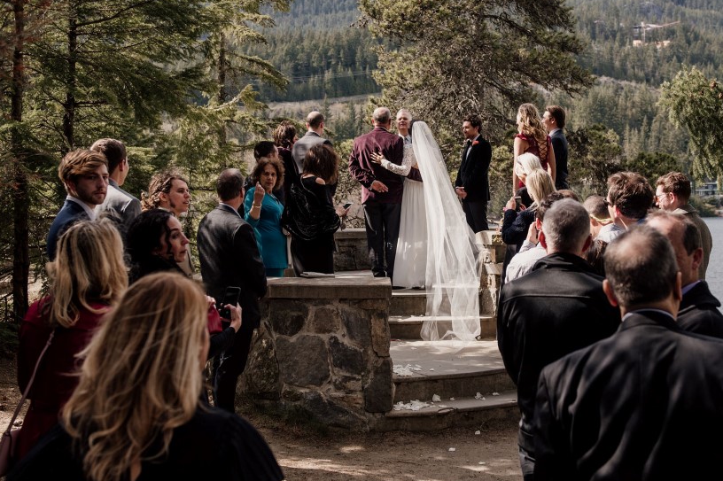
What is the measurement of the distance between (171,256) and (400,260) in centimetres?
578

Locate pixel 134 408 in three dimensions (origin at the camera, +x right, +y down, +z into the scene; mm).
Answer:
(-537, 398, 1830)

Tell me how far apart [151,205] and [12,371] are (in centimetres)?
386

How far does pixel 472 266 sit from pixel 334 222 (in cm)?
245

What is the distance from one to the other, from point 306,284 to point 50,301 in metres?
3.55

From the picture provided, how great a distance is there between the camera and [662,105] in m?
14.2

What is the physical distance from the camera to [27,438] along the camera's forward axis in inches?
126

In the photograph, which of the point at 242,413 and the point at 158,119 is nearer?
the point at 242,413

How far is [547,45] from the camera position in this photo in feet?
72.2

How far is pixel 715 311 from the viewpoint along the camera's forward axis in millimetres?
3097

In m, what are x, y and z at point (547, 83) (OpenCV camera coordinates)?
(5.18, -4.37, 21.78)

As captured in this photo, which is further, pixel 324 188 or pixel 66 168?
pixel 324 188

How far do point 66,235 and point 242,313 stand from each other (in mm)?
2468

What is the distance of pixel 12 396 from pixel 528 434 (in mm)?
5672

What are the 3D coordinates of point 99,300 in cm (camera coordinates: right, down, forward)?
(-106, 24, 315)

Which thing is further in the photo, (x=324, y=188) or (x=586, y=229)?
(x=324, y=188)

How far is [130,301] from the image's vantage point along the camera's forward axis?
1.93 metres

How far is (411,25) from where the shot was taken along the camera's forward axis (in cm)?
2133

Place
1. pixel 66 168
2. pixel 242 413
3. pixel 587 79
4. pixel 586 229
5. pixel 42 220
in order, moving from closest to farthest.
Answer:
1. pixel 586 229
2. pixel 66 168
3. pixel 242 413
4. pixel 42 220
5. pixel 587 79

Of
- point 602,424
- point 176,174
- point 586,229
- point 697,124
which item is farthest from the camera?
point 697,124

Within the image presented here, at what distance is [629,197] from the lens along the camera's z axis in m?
4.91

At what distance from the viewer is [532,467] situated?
11.5 feet

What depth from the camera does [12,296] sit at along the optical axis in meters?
8.93
